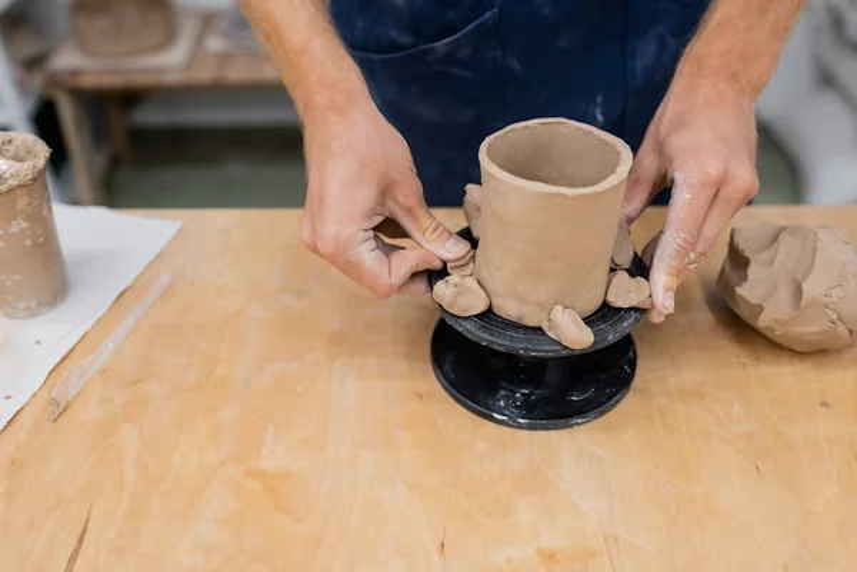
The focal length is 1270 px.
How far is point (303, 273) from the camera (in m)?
1.041
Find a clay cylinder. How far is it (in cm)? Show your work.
Pixel: (549, 216)
Edges: (530, 325), (566, 119)
Apparent span = √((566 − 530)² + (325 − 119)²) = 209 px
Actual span ≈ 13.9 cm
Distance from the camera = focal length × actual span / apparent span = 1270 × 13.9 / 209 = 84.5 cm
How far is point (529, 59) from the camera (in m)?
1.059
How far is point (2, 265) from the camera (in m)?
0.956
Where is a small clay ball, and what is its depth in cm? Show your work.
Pixel: (460, 295)
Edges: (434, 286), (490, 303)
Apparent span = √((490 − 434)² + (303 − 286)²) = 59 px
Actual span ≈ 4.0 cm
Distance from the camera = focal length × actual span / apparent span = 1270 × 4.0 / 59 = 86.1 cm
